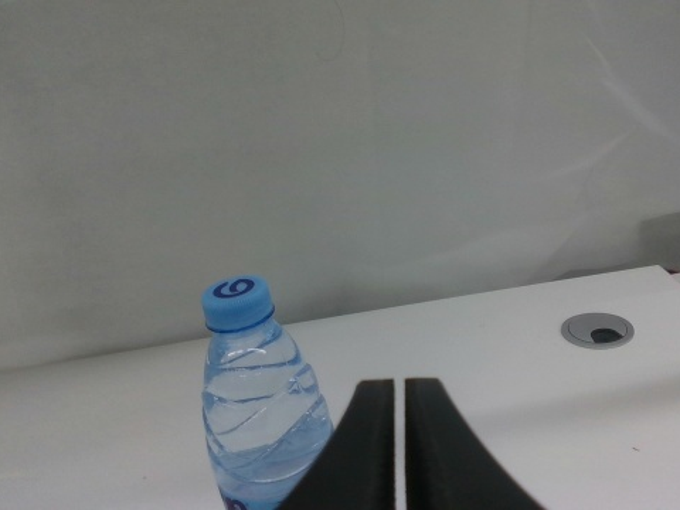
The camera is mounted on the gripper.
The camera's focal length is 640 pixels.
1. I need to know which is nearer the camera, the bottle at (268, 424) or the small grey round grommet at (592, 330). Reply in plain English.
Looking at the bottle at (268, 424) and the small grey round grommet at (592, 330), what sits nearer the lens is the bottle.
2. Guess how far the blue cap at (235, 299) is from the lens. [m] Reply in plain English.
Looking through the camera, the blue cap at (235, 299) is about 0.275 m away.
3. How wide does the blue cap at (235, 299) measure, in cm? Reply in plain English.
To fit around the blue cap at (235, 299), the fingers should spread 2.9 cm.
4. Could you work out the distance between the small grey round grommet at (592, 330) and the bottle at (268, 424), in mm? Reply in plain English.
The bottle at (268, 424) lies at a distance from the small grey round grommet at (592, 330) of about 334 mm.
